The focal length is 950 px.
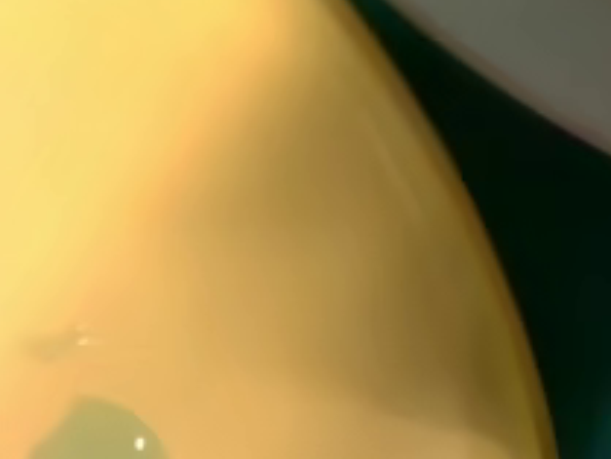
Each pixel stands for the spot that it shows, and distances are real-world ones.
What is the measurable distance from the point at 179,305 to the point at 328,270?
0.021m

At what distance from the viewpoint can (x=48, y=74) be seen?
123 mm

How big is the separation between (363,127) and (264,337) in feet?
0.096

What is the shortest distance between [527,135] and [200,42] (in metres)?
0.038

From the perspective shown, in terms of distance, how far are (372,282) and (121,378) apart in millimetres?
37

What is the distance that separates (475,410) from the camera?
10.9cm

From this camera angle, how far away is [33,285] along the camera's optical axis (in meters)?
0.132

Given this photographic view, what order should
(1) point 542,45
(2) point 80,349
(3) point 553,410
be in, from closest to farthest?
(1) point 542,45, (3) point 553,410, (2) point 80,349

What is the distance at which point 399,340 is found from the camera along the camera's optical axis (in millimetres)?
111

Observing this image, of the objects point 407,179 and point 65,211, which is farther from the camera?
point 65,211

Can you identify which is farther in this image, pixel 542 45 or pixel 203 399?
pixel 203 399

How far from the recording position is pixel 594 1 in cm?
8.7

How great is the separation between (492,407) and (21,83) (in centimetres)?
6.8

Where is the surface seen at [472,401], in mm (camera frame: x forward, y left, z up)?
(109, -19, -20)

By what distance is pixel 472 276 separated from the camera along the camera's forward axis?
10.6 cm

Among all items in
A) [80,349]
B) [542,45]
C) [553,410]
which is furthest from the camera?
[80,349]

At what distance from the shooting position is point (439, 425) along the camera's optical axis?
111 millimetres

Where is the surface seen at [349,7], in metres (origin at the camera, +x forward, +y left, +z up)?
(0.104, -0.005, 0.024)

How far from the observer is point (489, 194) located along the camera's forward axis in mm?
105

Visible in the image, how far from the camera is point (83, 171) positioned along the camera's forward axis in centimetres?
12.4

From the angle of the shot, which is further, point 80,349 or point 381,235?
point 80,349

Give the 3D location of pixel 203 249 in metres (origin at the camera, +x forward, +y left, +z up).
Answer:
(0.119, 0.011, -0.002)
